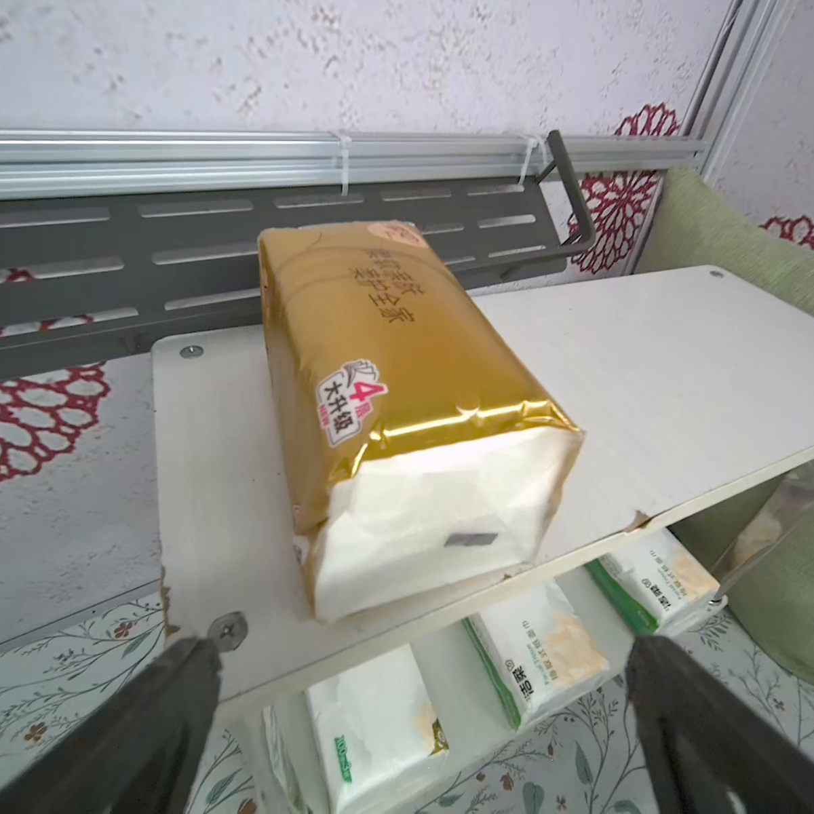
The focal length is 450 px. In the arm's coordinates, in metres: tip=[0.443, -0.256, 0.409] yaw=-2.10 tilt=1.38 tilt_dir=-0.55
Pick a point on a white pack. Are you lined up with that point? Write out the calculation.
White pack: pixel (536, 646)
Where the gripper would land if lowered straight down: (409, 756)
Error right in the image ≈ 0.120 m
Error up in the image ≈ 0.138 m
Image right, in the arm's axes = (cos(yaw), sin(yaw)) = (cos(-2.10), sin(-2.10)) = (-0.505, -0.863)
Image up, in the arm's axes = (-sin(yaw), cos(yaw)) = (0.863, -0.505)
Move = error right · image right + error up · image up = 0.120 · (-0.505, -0.863) + 0.138 · (0.863, -0.505) = (0.058, -0.173) m
Target = tip + move = (0.443, -0.256) + (0.058, -0.173) = (0.501, -0.429) m
Length of the move = √(0.058² + (-0.173)²) = 0.182 m
Lined up (within 0.02 m)? 0.182 ≥ 0.02, so no
